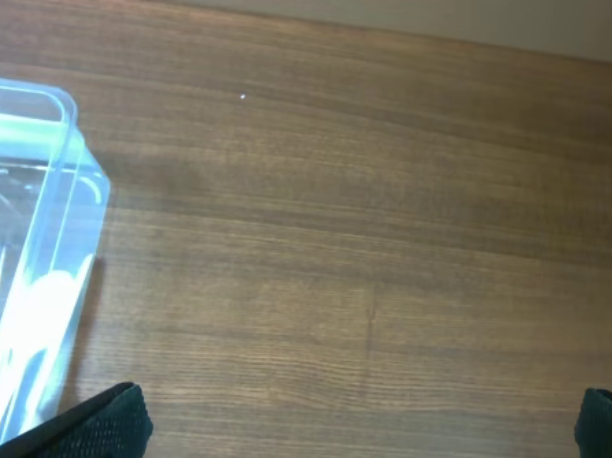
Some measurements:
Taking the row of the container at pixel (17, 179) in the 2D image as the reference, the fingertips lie below it.
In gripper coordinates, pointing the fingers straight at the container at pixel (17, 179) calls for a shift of 287 millimeters left and 31 millimeters down.
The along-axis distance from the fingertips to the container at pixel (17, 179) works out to 279 millimeters.
